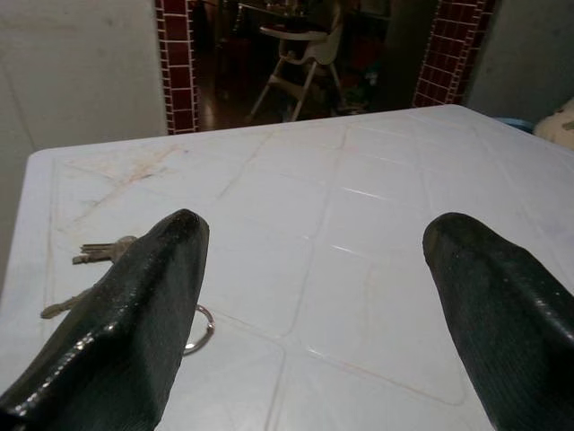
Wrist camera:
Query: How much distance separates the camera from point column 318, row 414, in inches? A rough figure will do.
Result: roughly 8in
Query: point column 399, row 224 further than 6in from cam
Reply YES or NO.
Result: YES
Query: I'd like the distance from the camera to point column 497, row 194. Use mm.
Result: roughly 448mm
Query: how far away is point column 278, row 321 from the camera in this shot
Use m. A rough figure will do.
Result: roughly 0.25m
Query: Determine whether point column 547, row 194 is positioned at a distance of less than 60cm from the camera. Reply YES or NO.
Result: YES
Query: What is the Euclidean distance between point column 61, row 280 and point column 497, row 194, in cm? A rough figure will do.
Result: roughly 47cm
